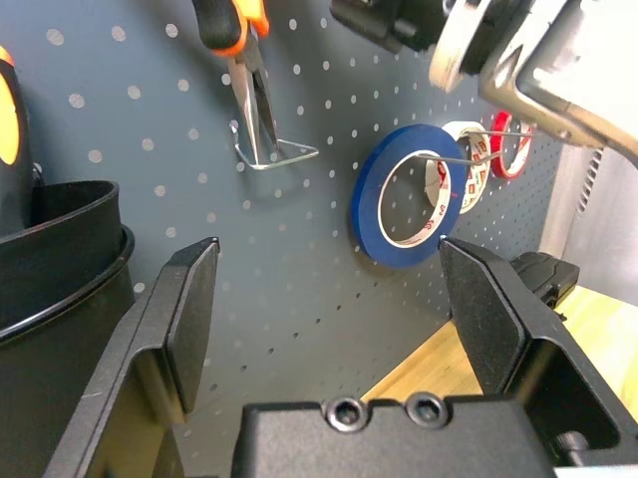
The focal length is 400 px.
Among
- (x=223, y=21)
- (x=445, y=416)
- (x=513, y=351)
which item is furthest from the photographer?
(x=223, y=21)

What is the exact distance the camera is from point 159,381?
0.08 m

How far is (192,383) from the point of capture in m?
0.09

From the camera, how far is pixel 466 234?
0.46m

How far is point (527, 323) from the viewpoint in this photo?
0.09m

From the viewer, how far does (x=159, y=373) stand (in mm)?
81

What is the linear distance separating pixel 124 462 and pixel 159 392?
0.02 metres

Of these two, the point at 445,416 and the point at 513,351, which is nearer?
the point at 445,416

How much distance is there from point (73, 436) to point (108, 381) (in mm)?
10

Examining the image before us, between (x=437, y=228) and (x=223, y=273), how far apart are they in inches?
8.54

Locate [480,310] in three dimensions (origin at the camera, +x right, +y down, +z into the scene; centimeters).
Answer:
(4.3, 1.8, 10.4)

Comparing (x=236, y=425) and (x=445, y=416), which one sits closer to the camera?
(x=445, y=416)

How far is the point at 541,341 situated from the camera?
0.270 feet

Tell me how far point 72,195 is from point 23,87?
0.05 meters

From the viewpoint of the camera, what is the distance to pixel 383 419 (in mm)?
63

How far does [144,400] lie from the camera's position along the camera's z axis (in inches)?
3.08

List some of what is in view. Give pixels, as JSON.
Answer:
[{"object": "blue tape roll", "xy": [405, 210]}, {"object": "wire hook", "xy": [273, 154]}]

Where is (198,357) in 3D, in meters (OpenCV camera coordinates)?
(-0.030, 0.029, 0.099)
